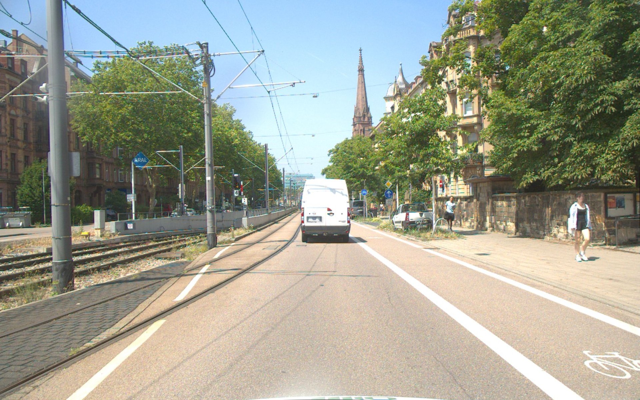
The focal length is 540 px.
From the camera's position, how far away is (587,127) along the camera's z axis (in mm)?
16574

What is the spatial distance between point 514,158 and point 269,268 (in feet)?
42.0

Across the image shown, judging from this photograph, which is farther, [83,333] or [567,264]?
[567,264]

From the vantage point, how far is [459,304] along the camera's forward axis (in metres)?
8.27

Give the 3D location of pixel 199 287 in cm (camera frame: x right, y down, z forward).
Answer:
(-238, 163, 1017)

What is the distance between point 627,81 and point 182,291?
1387cm

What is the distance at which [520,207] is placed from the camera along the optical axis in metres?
23.1

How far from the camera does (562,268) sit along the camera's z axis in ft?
40.7

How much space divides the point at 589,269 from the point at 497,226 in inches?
553

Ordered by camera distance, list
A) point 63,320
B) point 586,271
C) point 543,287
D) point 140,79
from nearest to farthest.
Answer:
point 63,320 < point 543,287 < point 586,271 < point 140,79

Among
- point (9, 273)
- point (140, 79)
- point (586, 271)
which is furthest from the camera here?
point (140, 79)

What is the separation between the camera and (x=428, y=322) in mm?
7094

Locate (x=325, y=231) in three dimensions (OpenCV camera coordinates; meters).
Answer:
(0.02, 1.32, 21.17)

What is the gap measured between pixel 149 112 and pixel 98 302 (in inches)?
2147

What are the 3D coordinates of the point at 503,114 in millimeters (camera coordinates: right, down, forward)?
(6899, -3024, 20810)

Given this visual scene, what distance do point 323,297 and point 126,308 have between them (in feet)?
10.1

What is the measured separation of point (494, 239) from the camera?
850 inches

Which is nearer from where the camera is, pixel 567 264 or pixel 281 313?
pixel 281 313

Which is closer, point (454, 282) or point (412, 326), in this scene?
point (412, 326)

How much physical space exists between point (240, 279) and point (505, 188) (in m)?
18.6

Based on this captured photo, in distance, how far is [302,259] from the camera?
15429 millimetres

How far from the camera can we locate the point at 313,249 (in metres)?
18.8

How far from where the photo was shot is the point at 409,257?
15.9m
